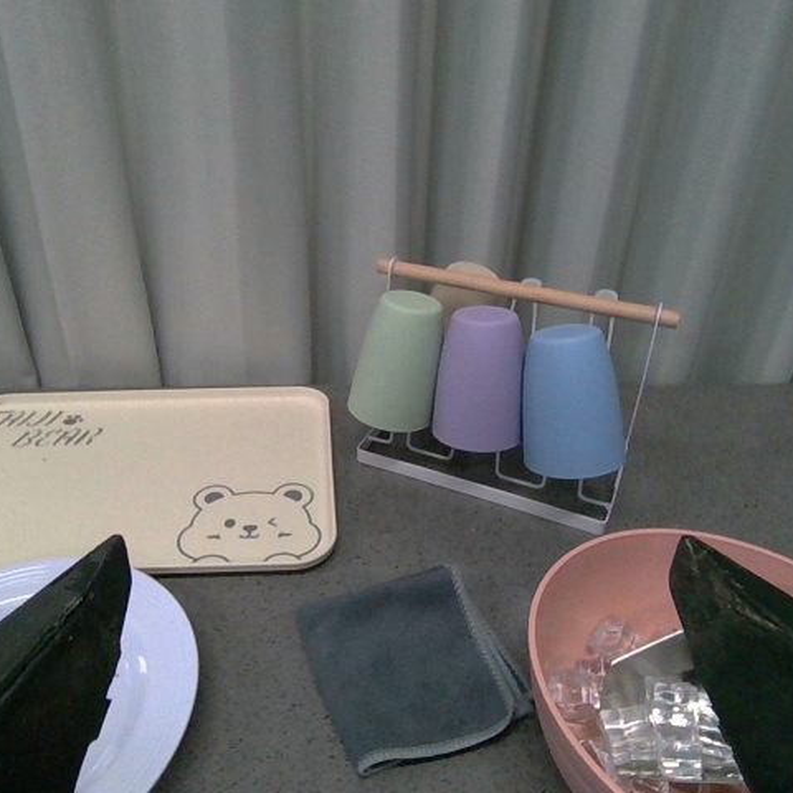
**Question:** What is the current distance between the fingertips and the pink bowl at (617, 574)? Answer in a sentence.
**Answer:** The straight-line distance between the gripper tips and the pink bowl at (617, 574) is 35.4 centimeters.

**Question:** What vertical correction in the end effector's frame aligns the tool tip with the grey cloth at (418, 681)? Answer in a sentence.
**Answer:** The up/down offset of the grey cloth at (418, 681) from the tool axis, in the gripper frame, is 28.8 centimeters down.

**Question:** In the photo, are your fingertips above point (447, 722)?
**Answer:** Yes.

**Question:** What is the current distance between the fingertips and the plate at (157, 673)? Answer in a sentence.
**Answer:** The straight-line distance between the gripper tips and the plate at (157, 673) is 34.7 centimeters.

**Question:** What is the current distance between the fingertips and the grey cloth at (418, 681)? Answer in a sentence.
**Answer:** The straight-line distance between the gripper tips and the grey cloth at (418, 681) is 35.0 centimeters.

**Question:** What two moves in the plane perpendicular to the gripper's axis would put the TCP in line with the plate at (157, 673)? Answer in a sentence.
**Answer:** To line the gripper up with the plate at (157, 673) in its own frame, it should move 11.5 centimeters left and 27.0 centimeters down.

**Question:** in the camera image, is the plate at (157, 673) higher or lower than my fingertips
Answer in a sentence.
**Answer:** In the camera image, the plate at (157, 673) appears lower than the fingertips.

